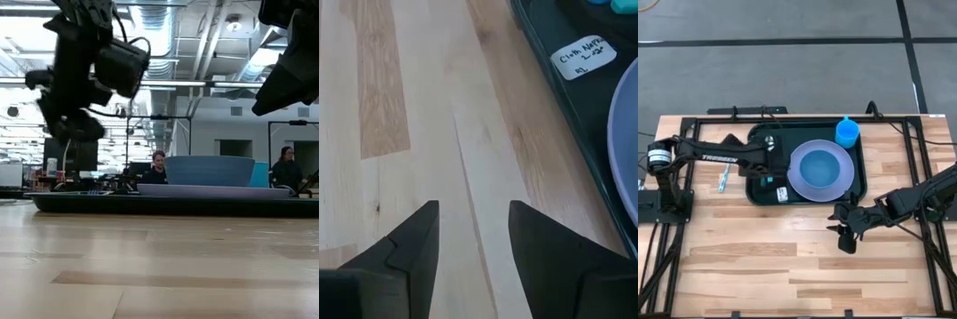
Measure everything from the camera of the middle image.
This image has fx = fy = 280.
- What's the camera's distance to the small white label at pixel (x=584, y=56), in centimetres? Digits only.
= 26.3
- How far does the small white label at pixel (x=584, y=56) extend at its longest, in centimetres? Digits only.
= 5.4
